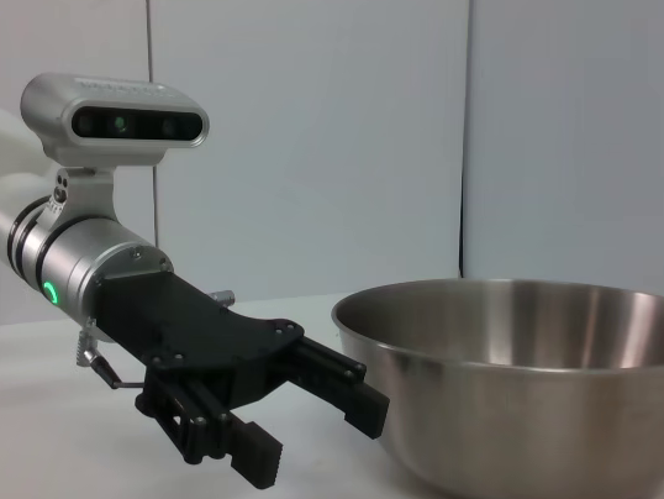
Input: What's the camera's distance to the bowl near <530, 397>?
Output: 37 cm
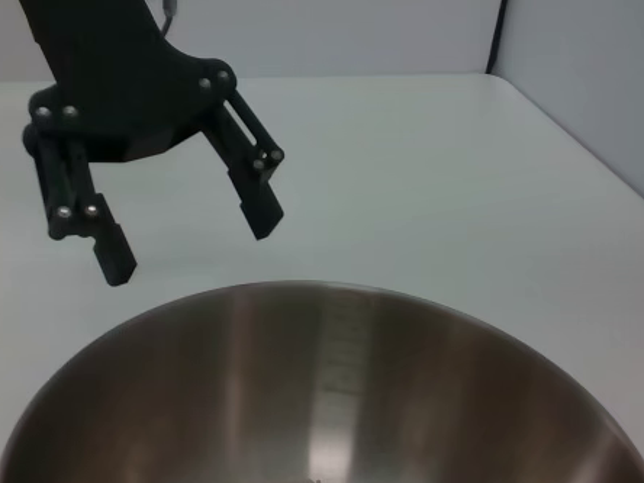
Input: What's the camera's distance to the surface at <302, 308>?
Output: 39 cm
